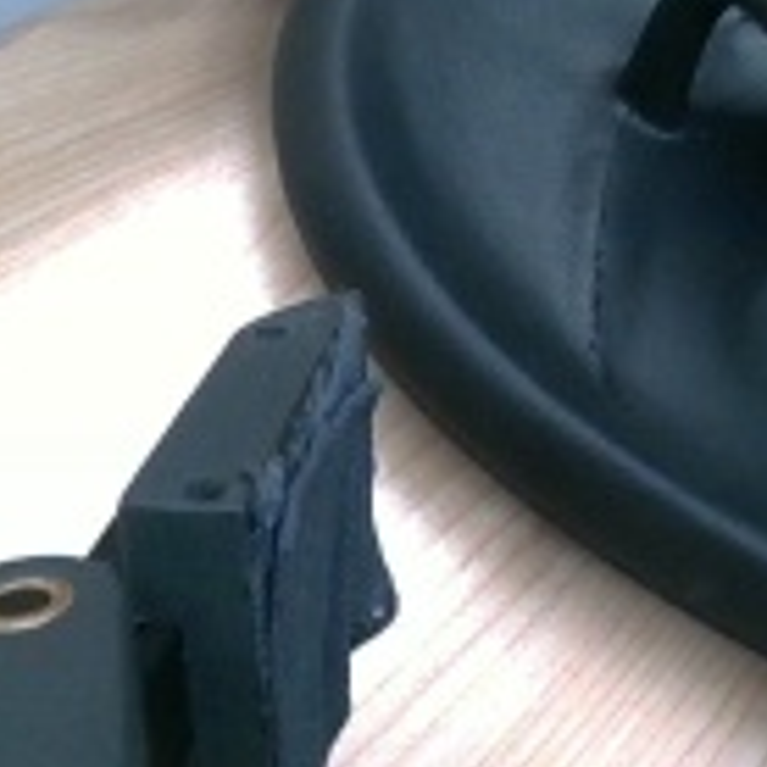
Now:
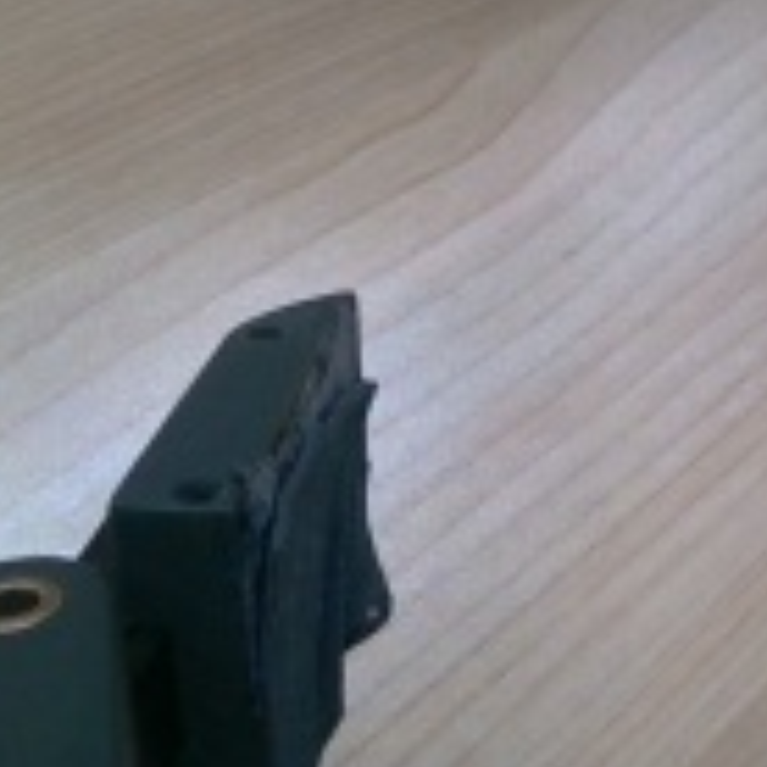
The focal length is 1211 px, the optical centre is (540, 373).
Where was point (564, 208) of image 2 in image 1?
hidden
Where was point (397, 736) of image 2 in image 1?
out of view
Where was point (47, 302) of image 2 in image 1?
out of view
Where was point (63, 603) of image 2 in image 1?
on the gripper
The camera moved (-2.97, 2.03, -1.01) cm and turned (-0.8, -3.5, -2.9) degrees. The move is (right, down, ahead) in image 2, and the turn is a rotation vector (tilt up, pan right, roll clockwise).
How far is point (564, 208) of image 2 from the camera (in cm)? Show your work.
Match in image 1: hidden, so can't triangulate
Depth by eye ≈ 19.0 cm
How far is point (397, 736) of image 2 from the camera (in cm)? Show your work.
Match in image 1: out of view, so can't triangulate
Depth by eye ≈ 15.2 cm
